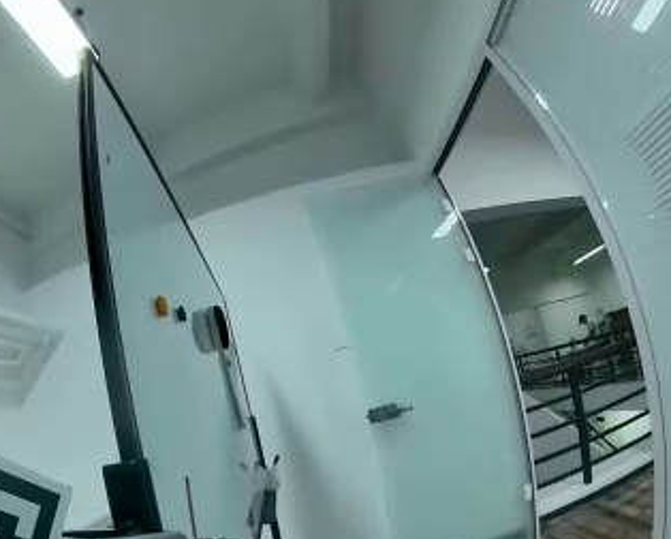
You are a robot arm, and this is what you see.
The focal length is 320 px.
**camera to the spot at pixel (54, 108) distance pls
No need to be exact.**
168 cm.

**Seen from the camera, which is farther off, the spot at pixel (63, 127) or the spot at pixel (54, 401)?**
The spot at pixel (63, 127).

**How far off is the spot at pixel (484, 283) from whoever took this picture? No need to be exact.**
203 cm.

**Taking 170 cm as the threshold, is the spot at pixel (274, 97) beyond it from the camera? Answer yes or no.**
Yes.

